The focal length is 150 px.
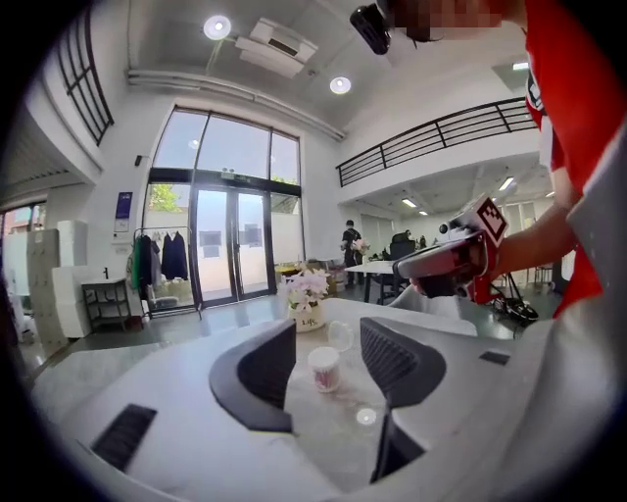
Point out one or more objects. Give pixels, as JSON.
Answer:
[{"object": "container", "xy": [324, 369]}]

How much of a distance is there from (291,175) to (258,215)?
4.264ft

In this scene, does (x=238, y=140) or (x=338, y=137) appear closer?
(x=238, y=140)

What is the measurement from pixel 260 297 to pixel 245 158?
2.909 m

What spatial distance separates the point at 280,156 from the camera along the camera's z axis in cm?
311.4

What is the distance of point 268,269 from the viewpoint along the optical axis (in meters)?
2.942

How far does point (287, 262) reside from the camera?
10.613ft

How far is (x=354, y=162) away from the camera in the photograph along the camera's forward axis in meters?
3.589

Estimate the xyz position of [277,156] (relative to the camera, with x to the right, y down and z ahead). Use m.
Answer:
(-0.954, -2.212, 3.074)

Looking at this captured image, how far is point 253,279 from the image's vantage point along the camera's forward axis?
2.786 metres

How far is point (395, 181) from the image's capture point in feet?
9.206

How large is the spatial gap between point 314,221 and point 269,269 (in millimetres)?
1509

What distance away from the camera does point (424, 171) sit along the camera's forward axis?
2337 millimetres

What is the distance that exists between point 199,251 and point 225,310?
1125 mm

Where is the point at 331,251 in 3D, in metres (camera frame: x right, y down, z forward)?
(0.335, 0.021, 3.753)

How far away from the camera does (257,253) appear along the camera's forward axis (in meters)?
2.848

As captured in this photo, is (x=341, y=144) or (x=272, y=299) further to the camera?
(x=341, y=144)
